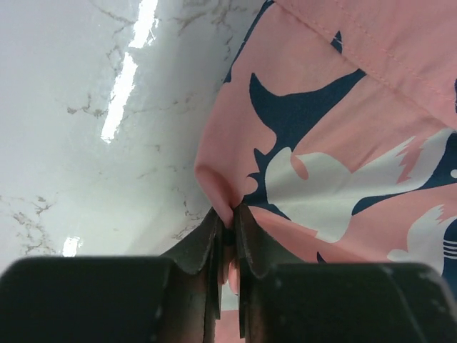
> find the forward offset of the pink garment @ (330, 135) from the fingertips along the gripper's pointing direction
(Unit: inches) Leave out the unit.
0.5
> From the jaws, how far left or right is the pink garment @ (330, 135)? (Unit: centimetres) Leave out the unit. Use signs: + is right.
4.6
